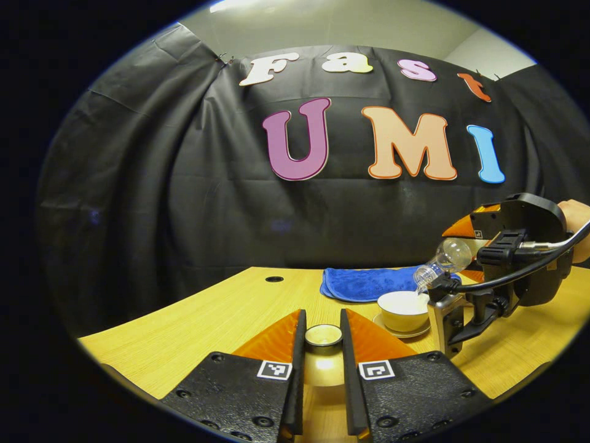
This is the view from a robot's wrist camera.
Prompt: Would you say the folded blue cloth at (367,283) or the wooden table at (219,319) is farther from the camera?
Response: folded blue cloth

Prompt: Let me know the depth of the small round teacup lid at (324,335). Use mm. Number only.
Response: 103

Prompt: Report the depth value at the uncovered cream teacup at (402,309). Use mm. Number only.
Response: 204

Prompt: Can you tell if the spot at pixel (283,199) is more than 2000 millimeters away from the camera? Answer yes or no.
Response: no

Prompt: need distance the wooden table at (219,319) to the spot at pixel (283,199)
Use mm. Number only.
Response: 497

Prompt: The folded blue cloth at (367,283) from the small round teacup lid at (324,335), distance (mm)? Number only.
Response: 327

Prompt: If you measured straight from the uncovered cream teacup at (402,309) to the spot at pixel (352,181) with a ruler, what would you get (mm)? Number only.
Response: 482

